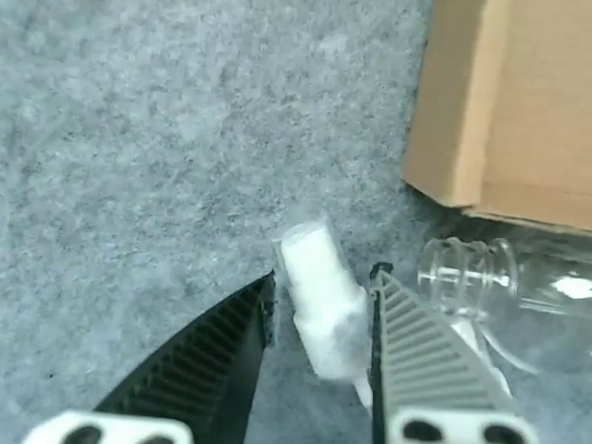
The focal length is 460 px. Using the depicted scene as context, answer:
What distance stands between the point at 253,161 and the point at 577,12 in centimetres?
9.1

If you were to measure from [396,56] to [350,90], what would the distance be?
0.048 ft

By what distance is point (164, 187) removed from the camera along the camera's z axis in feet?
0.430

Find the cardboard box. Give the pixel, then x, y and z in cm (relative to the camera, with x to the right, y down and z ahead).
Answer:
(530, 100), at (6.1, -3.2, 12.1)

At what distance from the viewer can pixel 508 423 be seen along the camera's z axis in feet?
0.244

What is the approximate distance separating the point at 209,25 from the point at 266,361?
0.326 ft

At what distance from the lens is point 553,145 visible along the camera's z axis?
0.406ft

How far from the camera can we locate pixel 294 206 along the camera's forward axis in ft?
0.431

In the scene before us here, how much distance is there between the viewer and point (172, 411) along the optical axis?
0.281ft

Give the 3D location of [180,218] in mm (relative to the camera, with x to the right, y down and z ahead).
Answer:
(-34, -1, 133)

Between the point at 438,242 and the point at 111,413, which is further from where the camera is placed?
the point at 438,242

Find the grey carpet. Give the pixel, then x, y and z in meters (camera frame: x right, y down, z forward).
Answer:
[117,132], at (-0.050, -0.025, 0.128)

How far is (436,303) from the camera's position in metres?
0.117

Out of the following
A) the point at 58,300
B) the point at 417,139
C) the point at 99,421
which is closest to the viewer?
the point at 99,421

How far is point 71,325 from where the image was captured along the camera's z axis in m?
0.143

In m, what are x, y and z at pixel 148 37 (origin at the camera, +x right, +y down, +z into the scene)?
(-0.039, -0.049, 0.121)

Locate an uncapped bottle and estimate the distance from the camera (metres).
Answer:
(530, 282), 0.105 metres

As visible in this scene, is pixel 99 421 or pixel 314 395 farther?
pixel 314 395

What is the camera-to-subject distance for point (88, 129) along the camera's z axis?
12.8 cm
